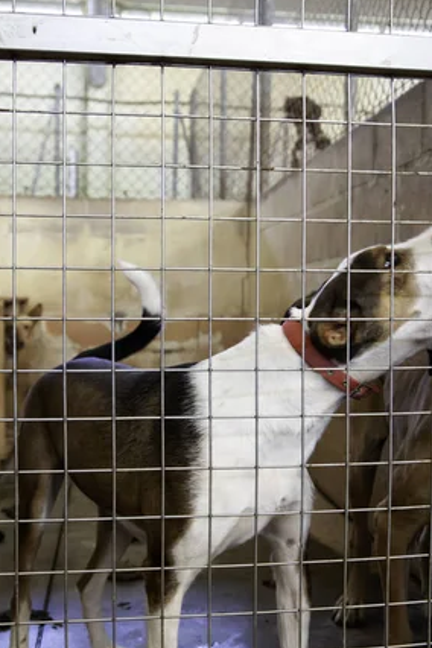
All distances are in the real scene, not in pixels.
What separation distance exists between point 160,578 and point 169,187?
23.2 ft

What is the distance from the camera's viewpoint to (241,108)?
8500 mm

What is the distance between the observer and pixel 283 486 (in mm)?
2183

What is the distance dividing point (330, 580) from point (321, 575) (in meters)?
0.05

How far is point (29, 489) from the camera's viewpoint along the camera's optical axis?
9.20 ft

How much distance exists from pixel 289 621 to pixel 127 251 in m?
5.28

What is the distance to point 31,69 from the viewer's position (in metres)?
9.55

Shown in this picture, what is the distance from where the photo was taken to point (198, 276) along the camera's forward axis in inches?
284

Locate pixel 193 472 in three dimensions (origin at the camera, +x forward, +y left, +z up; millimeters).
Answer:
(2108, 56, -377)

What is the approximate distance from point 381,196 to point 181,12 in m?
7.10

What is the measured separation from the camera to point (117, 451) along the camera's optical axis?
8.04 feet

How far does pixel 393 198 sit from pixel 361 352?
20.9 inches

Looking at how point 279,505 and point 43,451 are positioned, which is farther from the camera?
point 43,451

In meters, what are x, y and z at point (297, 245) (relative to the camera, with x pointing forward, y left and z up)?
(5.77, -0.57, 0.54)

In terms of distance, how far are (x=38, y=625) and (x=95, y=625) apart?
1.84 feet

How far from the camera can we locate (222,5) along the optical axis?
10045mm

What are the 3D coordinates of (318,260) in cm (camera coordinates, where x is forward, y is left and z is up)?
(482, -60, 37)

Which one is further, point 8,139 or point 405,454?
point 8,139

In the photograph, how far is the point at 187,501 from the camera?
211 cm

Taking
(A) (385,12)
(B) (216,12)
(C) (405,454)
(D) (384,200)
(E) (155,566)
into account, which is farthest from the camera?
(B) (216,12)

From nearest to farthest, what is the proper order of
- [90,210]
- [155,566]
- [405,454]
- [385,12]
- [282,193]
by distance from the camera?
[155,566]
[405,454]
[385,12]
[282,193]
[90,210]

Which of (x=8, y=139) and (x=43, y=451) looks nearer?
(x=43, y=451)

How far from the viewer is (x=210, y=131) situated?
5.35ft
